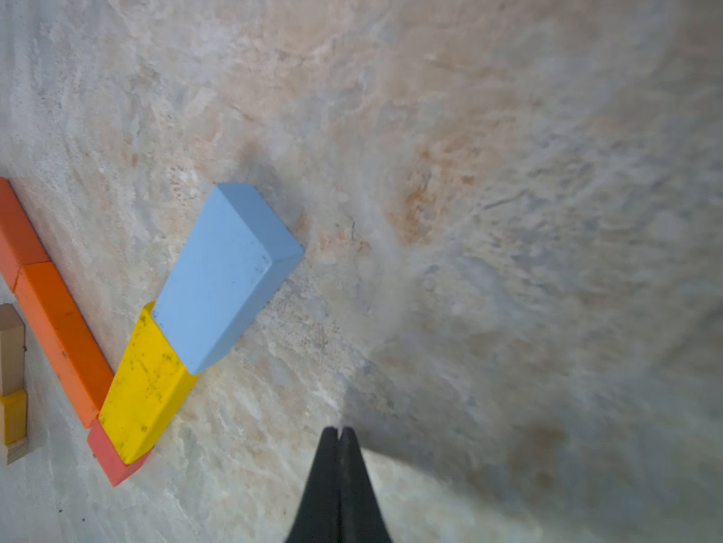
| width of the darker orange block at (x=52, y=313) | 2.8 cm |
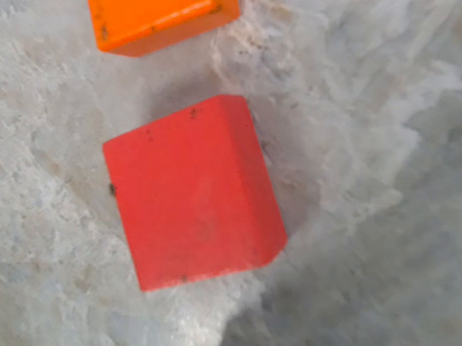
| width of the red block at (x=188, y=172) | 3.1 cm |
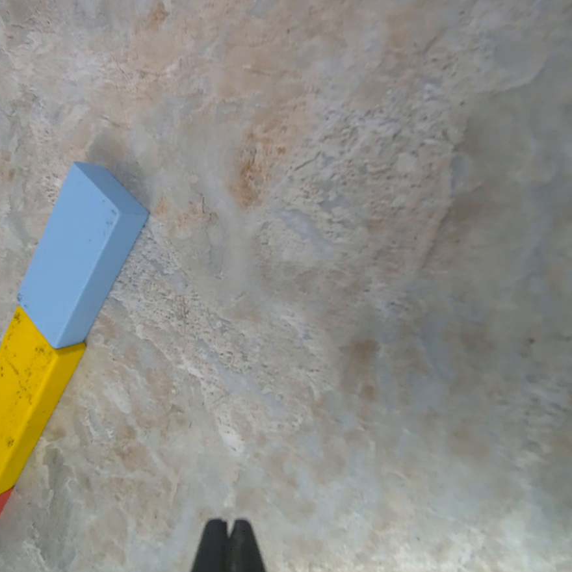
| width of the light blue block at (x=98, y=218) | 3.3 cm |
